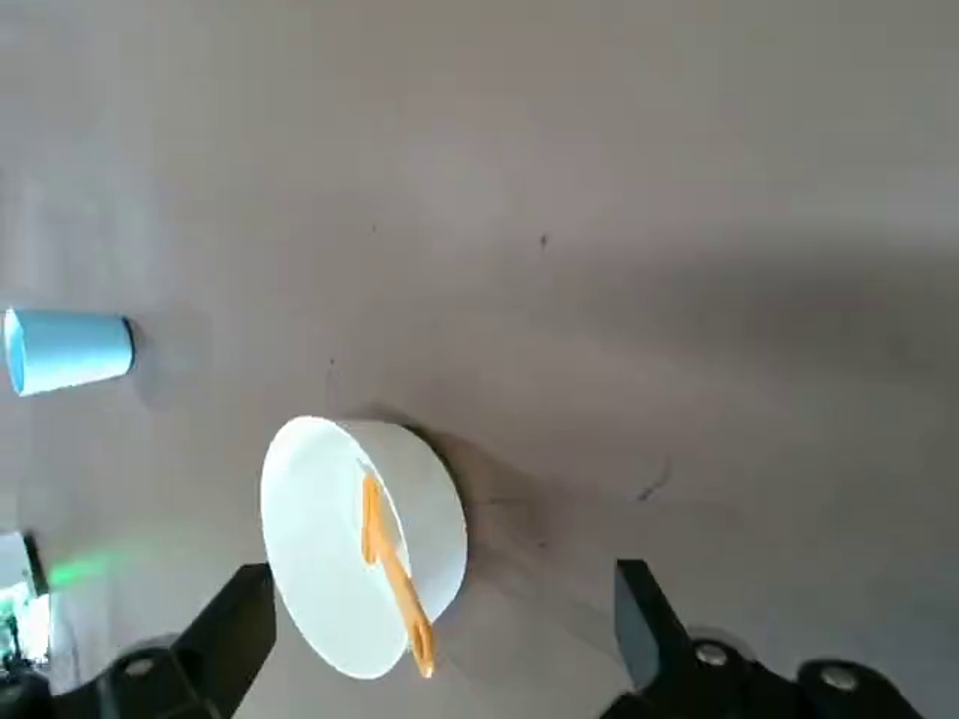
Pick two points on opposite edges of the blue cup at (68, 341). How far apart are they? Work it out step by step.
Actual span ≈ 6.4 cm
Opposite edges: (68, 312), (68, 385)
Span in pixels = 385 − 312 = 73 px
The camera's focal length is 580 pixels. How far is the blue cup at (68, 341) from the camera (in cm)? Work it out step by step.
Depth = focal length × actual span / span in pixels = 580 × 6.4 / 73 = 50.8 cm
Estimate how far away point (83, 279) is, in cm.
62.2
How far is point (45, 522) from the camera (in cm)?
88.4
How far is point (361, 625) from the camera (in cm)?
27.8
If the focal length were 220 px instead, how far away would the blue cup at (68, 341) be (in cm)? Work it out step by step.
Depth = focal length × actual span / span in pixels = 220 × 6.4 / 73 = 19.3 cm
